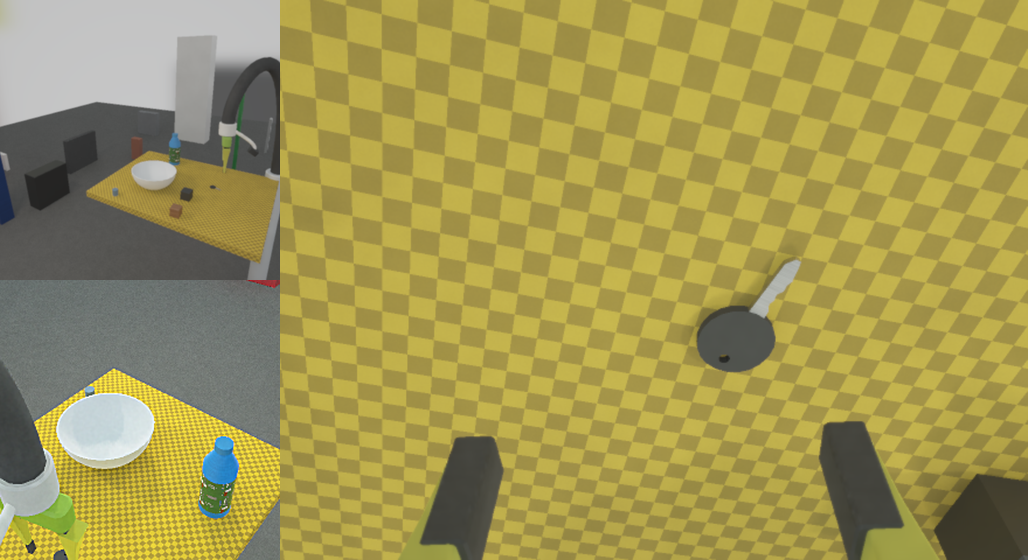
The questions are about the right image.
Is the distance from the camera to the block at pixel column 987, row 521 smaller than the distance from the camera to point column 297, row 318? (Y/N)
N.

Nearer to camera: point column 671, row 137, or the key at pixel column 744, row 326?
Point column 671, row 137.

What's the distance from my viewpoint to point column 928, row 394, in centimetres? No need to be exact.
23 centimetres.

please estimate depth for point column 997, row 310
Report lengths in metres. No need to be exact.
0.21 metres.

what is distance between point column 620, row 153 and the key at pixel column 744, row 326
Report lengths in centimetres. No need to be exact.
7 centimetres.

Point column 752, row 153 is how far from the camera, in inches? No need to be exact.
7 inches.

